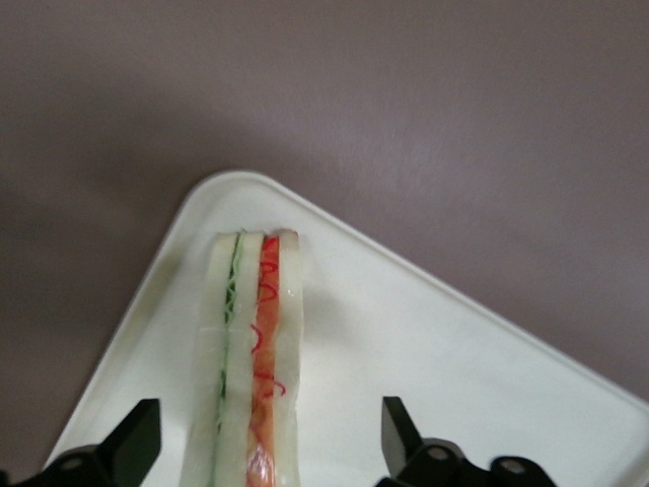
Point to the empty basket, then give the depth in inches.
Empty basket not found.
